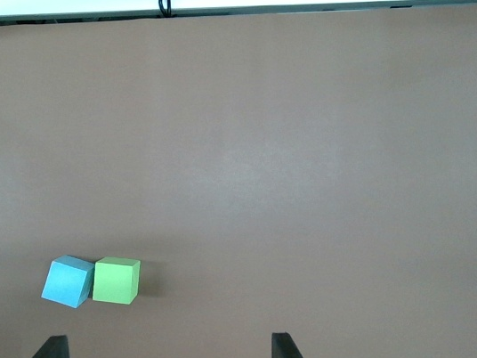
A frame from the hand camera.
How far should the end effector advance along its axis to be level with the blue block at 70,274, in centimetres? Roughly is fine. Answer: ~37 cm.
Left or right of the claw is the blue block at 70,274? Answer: Left.
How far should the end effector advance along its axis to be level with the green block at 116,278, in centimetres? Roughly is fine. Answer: ~37 cm.
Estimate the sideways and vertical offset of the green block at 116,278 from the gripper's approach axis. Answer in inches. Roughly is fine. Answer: 4 in left, 3 in down.
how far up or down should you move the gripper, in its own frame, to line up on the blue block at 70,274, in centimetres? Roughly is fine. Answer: 8 cm down.
